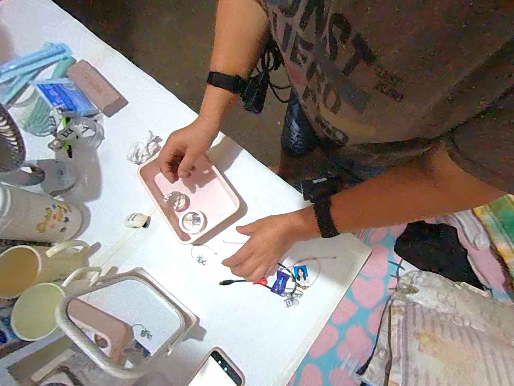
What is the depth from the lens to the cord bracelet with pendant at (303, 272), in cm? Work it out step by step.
Opposite edges: (277, 270), (335, 258)
Physical size across the line of sight ≈ 12.2 cm
Size in pixels = sqrt((335 - 277)^2 + (270 - 258)^2) = 59 px
Focal length ≈ 220 px
Distance = focal length * physical size / size in pixels = 220 * 12.2 / 59 = 45.5 cm
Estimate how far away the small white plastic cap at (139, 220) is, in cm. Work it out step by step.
Opposite edges: (124, 220), (150, 220)
Physical size across the line of sight ≈ 5.6 cm
Size in pixels = 150 - 124 = 26 px
Distance = focal length * physical size / size in pixels = 220 * 5.6 / 26 = 47.4 cm
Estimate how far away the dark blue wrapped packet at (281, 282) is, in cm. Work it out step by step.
Opposite edges: (284, 272), (276, 293)
Physical size across the line of sight ≈ 4.6 cm
Size in pixels = sqrt((284 - 276)^2 + (293 - 272)^2) = 22 px
Distance = focal length * physical size / size in pixels = 220 * 4.6 / 22 = 46.0 cm
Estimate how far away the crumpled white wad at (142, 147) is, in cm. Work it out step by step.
Opposite edges: (129, 161), (159, 136)
Physical size across the line of sight ≈ 9.2 cm
Size in pixels = sqrt((159 - 129)^2 + (161 - 136)^2) = 39 px
Distance = focal length * physical size / size in pixels = 220 * 9.2 / 39 = 51.9 cm
